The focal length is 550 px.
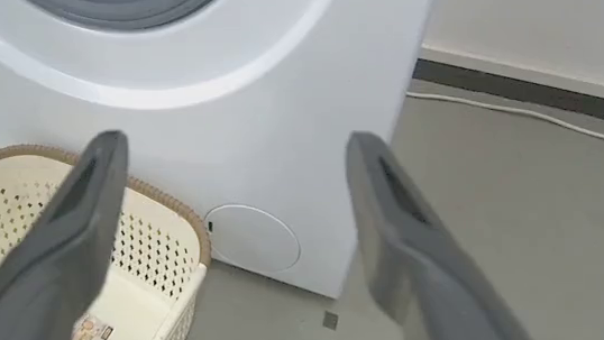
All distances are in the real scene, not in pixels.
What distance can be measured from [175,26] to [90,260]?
0.442m

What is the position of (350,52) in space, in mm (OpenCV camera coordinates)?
(40, -97, 459)

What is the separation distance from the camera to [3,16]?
1.781 ft

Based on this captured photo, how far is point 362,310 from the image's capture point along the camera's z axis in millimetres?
700

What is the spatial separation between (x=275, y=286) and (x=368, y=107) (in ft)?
1.023

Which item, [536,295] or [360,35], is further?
[536,295]

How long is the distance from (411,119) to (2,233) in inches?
25.90

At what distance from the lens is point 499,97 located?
1.027 metres

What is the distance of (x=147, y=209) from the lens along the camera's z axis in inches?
23.49

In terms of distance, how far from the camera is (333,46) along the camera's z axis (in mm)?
458

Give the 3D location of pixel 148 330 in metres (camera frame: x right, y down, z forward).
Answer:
(-0.177, 0.188, 0.628)

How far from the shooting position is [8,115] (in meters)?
0.607

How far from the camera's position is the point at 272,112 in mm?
515

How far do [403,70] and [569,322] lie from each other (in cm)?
45.5

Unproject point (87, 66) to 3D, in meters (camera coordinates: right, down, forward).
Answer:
(-0.224, -0.109, 0.553)

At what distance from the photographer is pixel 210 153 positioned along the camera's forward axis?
0.566m

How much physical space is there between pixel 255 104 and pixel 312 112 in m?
0.054

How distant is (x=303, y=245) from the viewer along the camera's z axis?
0.619 metres

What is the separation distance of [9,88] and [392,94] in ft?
1.367
